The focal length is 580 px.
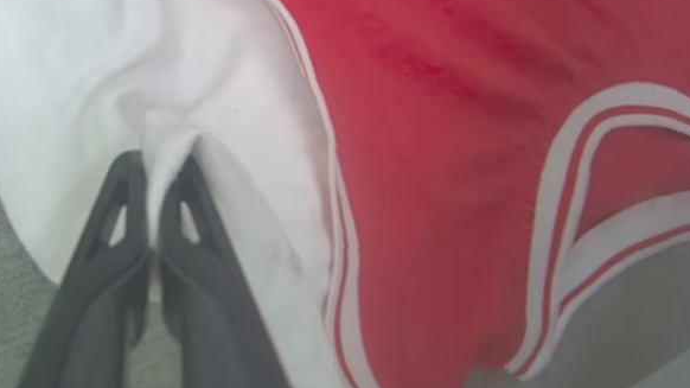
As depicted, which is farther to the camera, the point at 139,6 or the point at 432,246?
the point at 432,246

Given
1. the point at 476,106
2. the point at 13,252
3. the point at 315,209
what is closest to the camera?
the point at 13,252

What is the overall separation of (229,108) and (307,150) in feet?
0.09

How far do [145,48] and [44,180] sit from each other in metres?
0.04

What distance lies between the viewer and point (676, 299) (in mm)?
279

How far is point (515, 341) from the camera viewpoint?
0.691 feet

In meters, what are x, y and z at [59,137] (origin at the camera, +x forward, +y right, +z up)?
(0.130, -0.068, 0.013)

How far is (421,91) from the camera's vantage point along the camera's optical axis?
0.20 metres

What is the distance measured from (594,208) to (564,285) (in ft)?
0.11

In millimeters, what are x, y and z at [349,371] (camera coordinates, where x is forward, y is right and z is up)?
(173, 0, -49)

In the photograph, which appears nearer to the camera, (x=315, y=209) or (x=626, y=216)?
(x=315, y=209)

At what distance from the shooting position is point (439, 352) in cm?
19.3

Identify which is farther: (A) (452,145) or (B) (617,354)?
(B) (617,354)

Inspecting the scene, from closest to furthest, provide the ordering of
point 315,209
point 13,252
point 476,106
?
1. point 13,252
2. point 315,209
3. point 476,106

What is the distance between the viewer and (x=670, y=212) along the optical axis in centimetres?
27.1

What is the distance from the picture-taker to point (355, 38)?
7.35 inches

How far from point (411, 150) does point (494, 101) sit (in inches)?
1.59

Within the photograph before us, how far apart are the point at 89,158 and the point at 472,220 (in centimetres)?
12.5

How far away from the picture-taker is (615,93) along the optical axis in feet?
0.84

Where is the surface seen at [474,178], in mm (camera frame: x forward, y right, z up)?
(208, 41, 6)

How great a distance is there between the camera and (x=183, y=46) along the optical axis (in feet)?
0.49

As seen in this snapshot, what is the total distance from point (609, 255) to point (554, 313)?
4.4 cm

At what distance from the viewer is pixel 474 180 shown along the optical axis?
0.21 meters
